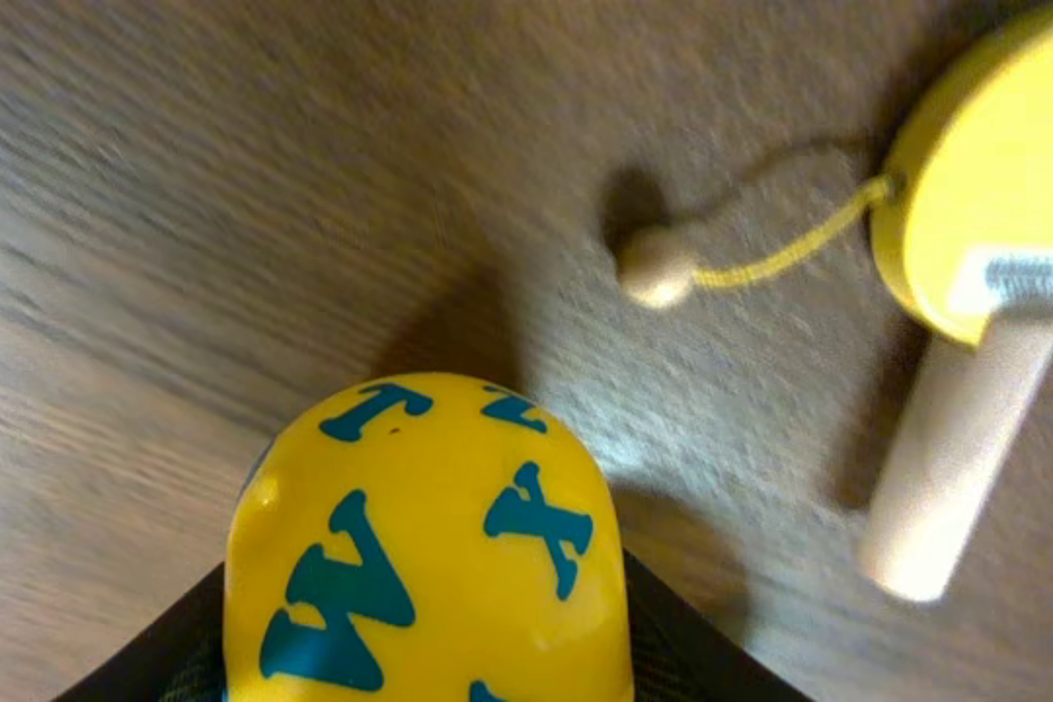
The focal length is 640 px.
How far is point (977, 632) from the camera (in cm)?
15.8
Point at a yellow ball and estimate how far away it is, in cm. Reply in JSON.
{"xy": [426, 556], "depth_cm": 6.8}
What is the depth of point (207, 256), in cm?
10.0
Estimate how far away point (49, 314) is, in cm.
10.3
